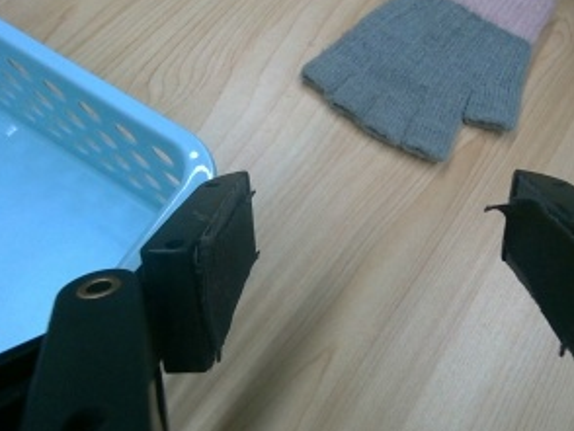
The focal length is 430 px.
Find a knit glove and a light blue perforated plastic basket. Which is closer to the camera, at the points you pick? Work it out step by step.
Knit glove: pixel (422, 73), depth: about 24.3 cm
Light blue perforated plastic basket: pixel (67, 168), depth: about 20.0 cm
Depths: 20.0 < 24.3
Answer: light blue perforated plastic basket
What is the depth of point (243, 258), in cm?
9.4
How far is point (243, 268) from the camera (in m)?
0.094
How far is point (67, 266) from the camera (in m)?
0.184
